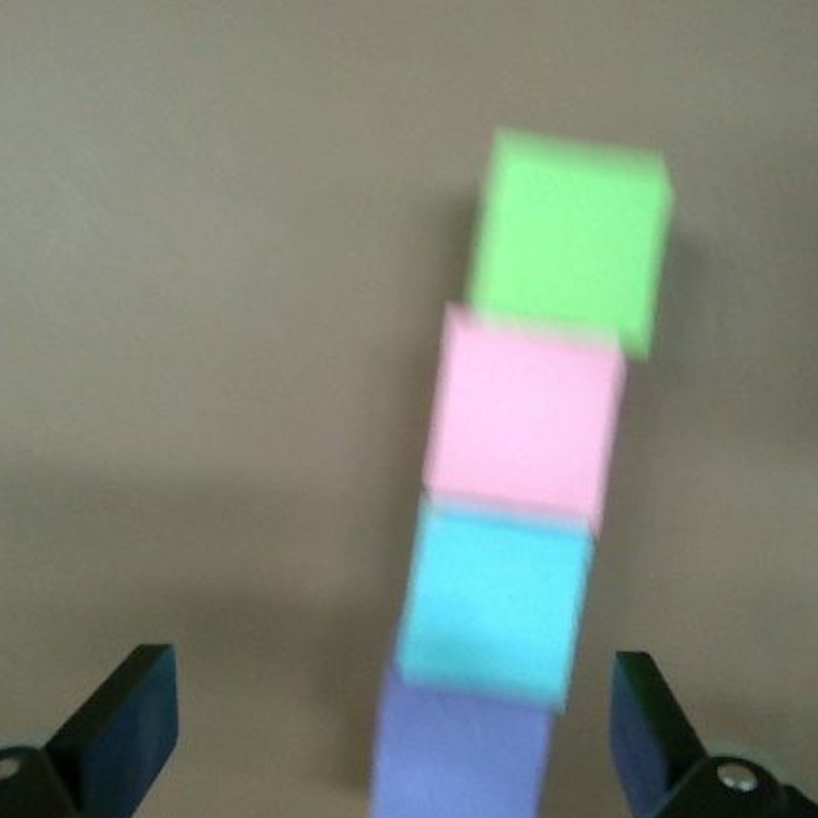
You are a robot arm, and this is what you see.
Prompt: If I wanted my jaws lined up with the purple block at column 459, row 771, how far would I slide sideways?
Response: right by 0.6 inches

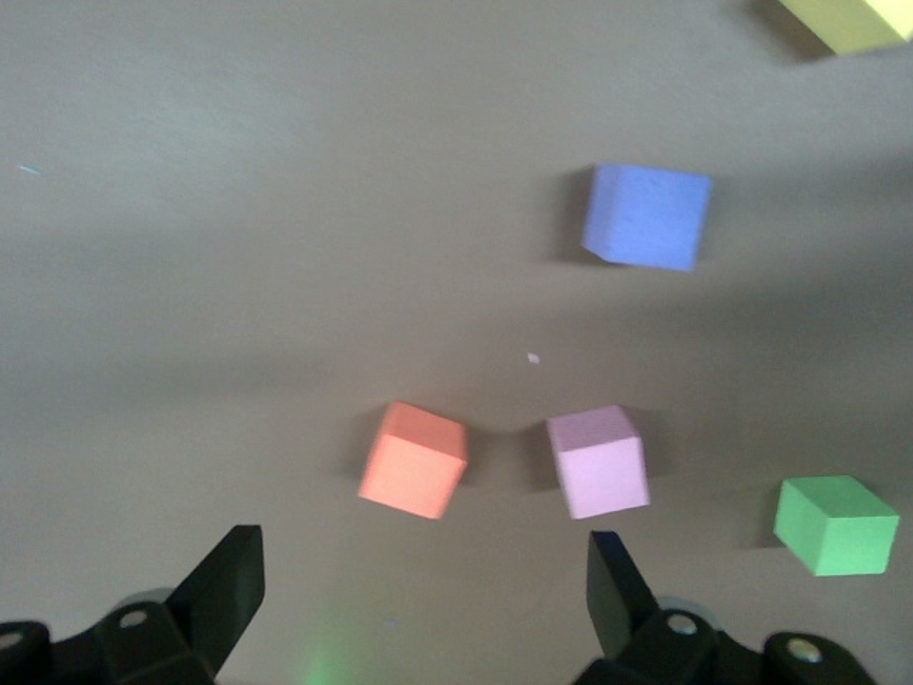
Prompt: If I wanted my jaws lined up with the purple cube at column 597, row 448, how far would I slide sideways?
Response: right by 4.5 inches

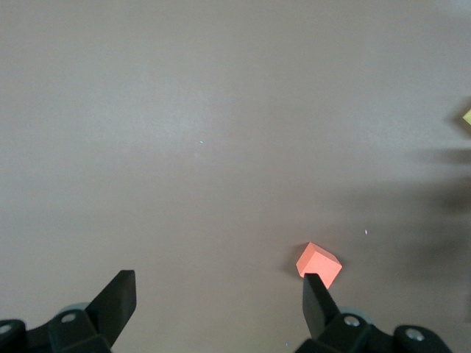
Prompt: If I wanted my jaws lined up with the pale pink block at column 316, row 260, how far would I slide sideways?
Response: right by 6.5 inches

